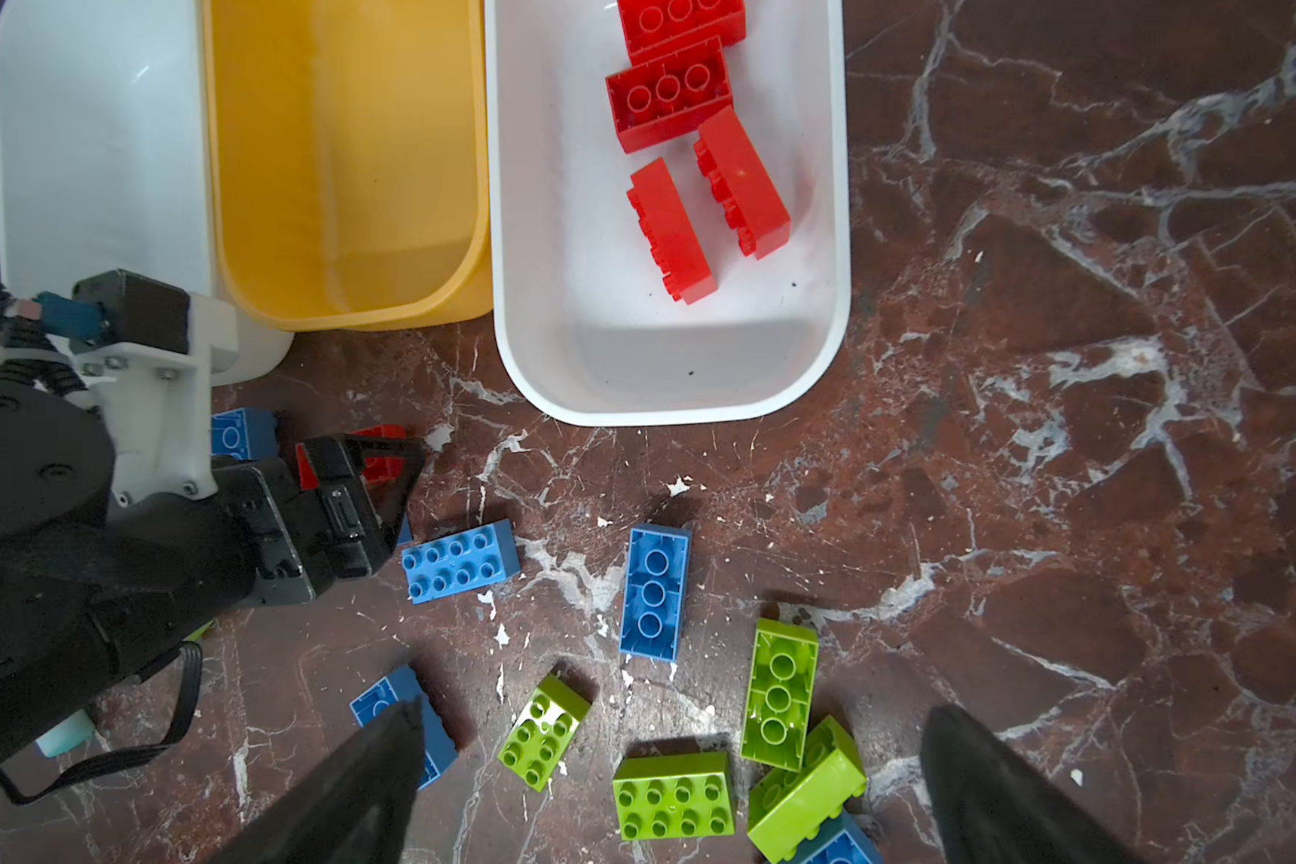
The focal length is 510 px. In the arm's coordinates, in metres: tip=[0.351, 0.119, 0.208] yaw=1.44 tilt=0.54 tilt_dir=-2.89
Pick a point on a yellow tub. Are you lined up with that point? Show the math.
Yellow tub: at (345, 66)
Where the gripper would land: (737, 539)
Error right in the picture ~ -0.249 m
Error up in the picture ~ 0.283 m
Picture right, in the arm's axes = (cos(yaw), sin(yaw)) = (cos(1.44), sin(1.44)) = (0.130, 0.991)
Picture up, in the arm's axes = (-sin(yaw), cos(yaw)) = (-0.991, 0.130)
Move = error right * picture right + error up * picture up = -0.249 * (0.130, 0.991) + 0.283 * (-0.991, 0.130) = (-0.313, -0.210) m
Target = tip + move = (0.351, 0.119) + (-0.313, -0.210) = (0.038, -0.091) m
Length of the move = sqrt((-0.313)**2 + (-0.210)**2) = 0.377 m
Lined up (within 0.02 m)? 0.377 >= 0.02, so no
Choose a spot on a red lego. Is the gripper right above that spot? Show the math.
Red lego: at (666, 95)
Where the gripper would land: (737, 539)
Error right in the picture ~ -0.034 m
Error up in the picture ~ 0.229 m
Picture right, in the arm's axes = (cos(yaw), sin(yaw)) = (cos(1.44), sin(1.44)) = (0.130, 0.991)
Picture up, in the arm's axes = (-sin(yaw), cos(yaw)) = (-0.991, 0.130)
Move = error right * picture right + error up * picture up = -0.034 * (0.130, 0.991) + 0.229 * (-0.991, 0.130) = (-0.231, -0.004) m
Target = tip + move = (0.351, 0.119) + (-0.231, -0.004) = (0.120, 0.115) m
Length of the move = sqrt((-0.231)**2 + (-0.004)**2) = 0.231 m
Lined up (within 0.02 m)? 0.231 >= 0.02, so no
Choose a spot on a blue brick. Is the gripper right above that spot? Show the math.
Blue brick: at (450, 566)
Where the gripper would land: (737, 539)
Error right in the picture ~ -0.167 m
Error up in the picture ~ -0.016 m
Picture right, in the arm's axes = (cos(yaw), sin(yaw)) = (cos(1.44), sin(1.44)) = (0.130, 0.991)
Picture up, in the arm's axes = (-sin(yaw), cos(yaw)) = (-0.991, 0.130)
Move = error right * picture right + error up * picture up = -0.167 * (0.130, 0.991) + (-0.016) * (-0.991, 0.130) = (-0.006, -0.168) m
Target = tip + move = (0.351, 0.119) + (-0.006, -0.168) = (0.345, -0.049) m
Length of the move = sqrt((-0.006)**2 + (-0.168)**2) = 0.168 m
Lined up (within 0.02 m)? 0.168 >= 0.02, so no
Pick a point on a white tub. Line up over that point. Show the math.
White tub: at (616, 355)
Where the gripper would land: (737, 539)
Error right in the picture ~ -0.068 m
Error up in the picture ~ 0.099 m
Picture right, in the arm's axes = (cos(yaw), sin(yaw)) = (cos(1.44), sin(1.44)) = (0.130, 0.991)
Picture up, in the arm's axes = (-sin(yaw), cos(yaw)) = (-0.991, 0.130)
Move = error right * picture right + error up * picture up = -0.068 * (0.130, 0.991) + 0.099 * (-0.991, 0.130) = (-0.107, -0.055) m
Target = tip + move = (0.351, 0.119) + (-0.107, -0.055) = (0.244, 0.064) m
Length of the move = sqrt((-0.107)**2 + (-0.055)**2) = 0.120 m
Already lined up (within 0.02 m)? 0.120 >= 0.02, so no
